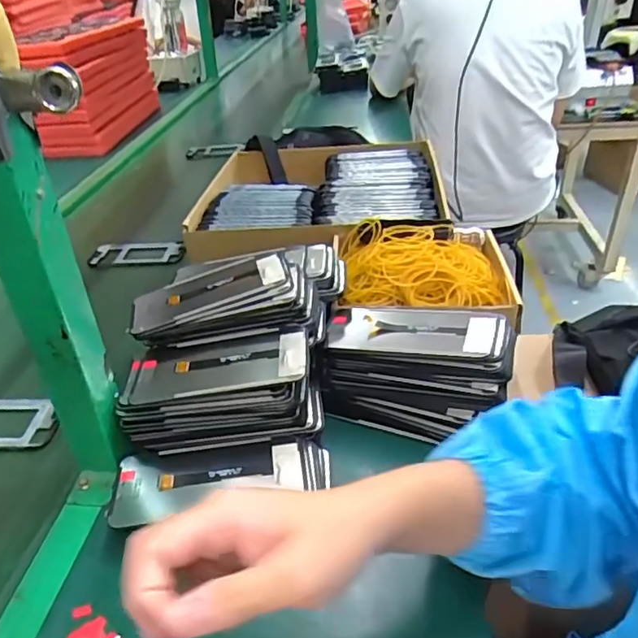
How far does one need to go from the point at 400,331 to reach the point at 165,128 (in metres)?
1.581

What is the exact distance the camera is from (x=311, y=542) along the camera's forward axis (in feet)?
0.879

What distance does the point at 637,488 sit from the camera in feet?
1.149

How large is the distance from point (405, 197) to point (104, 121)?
103.5cm

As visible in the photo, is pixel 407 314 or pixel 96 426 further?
pixel 407 314

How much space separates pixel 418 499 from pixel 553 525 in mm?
84

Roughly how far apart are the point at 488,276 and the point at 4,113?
19.30 inches

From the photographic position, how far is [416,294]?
59.9 centimetres

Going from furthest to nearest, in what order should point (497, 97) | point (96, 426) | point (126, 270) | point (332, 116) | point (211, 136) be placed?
point (211, 136), point (332, 116), point (497, 97), point (126, 270), point (96, 426)

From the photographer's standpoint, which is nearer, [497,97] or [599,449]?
[599,449]

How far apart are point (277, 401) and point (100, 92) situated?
132.7cm

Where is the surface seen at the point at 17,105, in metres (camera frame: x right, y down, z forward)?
(-0.185, -0.131, 0.328)

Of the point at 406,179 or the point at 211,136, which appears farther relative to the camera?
the point at 211,136

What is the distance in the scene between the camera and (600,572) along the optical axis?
1.222ft

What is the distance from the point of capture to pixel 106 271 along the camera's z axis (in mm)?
891

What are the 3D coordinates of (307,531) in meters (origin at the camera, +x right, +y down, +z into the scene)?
(-0.006, 0.105, 0.271)

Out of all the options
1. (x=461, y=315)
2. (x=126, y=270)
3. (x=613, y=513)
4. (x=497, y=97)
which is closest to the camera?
(x=613, y=513)

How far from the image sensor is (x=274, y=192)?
88.8 centimetres

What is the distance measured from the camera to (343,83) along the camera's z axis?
1874 mm

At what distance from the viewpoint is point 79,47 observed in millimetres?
1369

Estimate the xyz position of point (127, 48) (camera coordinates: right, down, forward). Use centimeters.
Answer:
(-55.9, -78.4, 158.8)

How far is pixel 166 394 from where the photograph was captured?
0.460 metres

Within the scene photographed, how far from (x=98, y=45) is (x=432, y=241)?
1229 millimetres
